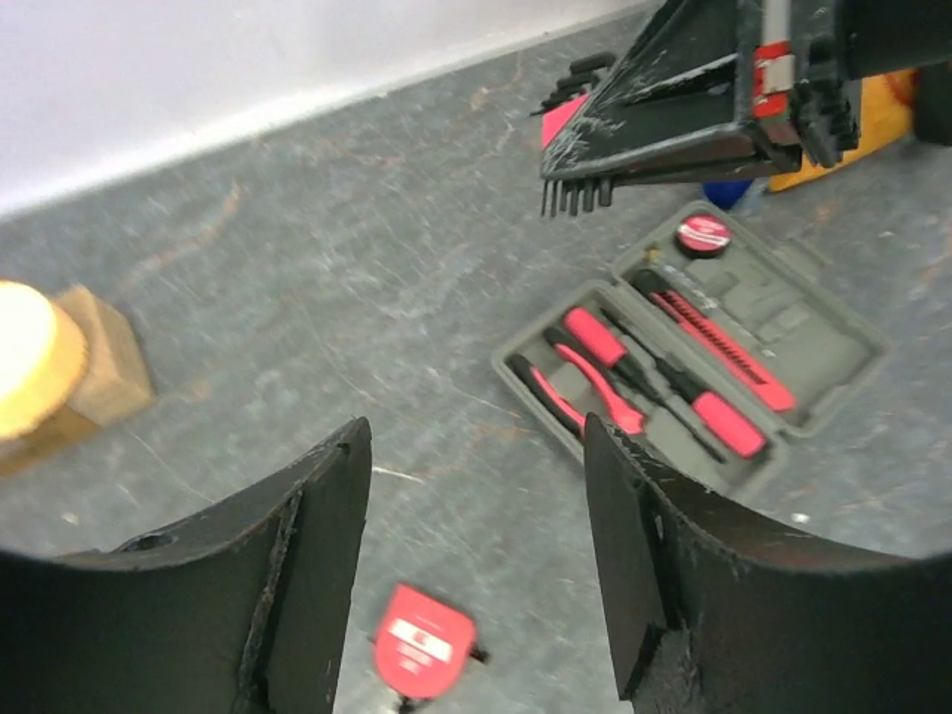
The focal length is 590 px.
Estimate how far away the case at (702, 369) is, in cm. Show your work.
True size ≈ 20.7 cm
Endpoints: (617, 260), (780, 469)
Size in pixels = √((780 − 617)² + (469 − 260)²) = 265 px
Distance from the camera = focal length × true size ÷ size in pixels = 590 × 20.7 ÷ 265 = 46.1 cm
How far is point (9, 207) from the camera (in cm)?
56.8
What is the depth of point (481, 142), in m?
0.590
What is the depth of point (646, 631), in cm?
9.5
